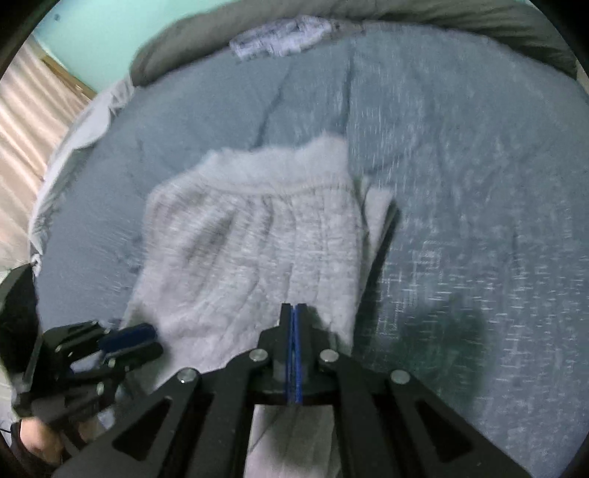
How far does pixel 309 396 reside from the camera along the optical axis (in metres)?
0.060

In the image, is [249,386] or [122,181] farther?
[122,181]

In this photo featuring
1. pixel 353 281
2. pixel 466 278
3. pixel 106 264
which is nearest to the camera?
pixel 353 281

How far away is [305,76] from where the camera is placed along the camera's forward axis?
0.972ft

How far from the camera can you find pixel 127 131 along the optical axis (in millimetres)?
515

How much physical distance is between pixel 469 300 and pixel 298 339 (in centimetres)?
12.9

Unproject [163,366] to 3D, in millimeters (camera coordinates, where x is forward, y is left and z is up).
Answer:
(148, 113, -107)

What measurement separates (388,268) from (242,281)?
101mm

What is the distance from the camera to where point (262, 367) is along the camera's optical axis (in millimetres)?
70

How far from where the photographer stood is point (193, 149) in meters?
0.293

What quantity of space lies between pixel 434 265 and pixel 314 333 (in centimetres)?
10.6

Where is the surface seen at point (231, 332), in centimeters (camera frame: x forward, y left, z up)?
(12.2, 3.7, -5.4)

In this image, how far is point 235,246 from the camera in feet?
0.443

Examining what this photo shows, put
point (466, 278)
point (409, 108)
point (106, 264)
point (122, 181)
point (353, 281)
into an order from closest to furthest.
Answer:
point (353, 281) → point (466, 278) → point (409, 108) → point (106, 264) → point (122, 181)

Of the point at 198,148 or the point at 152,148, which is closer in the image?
the point at 198,148

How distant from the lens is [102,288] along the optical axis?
0.263 metres

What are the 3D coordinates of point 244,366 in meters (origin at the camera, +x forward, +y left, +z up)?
(0.068, 0.017, -0.044)

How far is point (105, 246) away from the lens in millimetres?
295

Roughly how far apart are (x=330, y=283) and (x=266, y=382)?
59 millimetres

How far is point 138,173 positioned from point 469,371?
0.521m

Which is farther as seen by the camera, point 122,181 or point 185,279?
point 122,181

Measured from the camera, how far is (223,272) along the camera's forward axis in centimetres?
13.4

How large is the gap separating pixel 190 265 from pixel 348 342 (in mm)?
108
